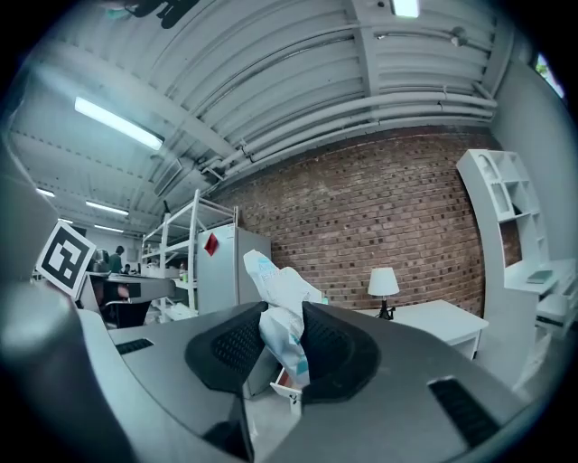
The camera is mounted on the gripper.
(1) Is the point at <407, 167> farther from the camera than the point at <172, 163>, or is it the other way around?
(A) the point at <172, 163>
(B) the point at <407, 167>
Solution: A
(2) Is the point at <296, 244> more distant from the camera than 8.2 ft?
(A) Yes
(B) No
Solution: B
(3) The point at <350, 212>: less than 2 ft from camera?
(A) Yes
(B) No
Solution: B
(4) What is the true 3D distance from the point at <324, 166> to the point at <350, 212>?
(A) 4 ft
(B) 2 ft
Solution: B
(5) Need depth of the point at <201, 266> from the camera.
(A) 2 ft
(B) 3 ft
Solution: B
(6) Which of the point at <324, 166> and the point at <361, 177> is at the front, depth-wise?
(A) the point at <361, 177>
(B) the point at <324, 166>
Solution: A
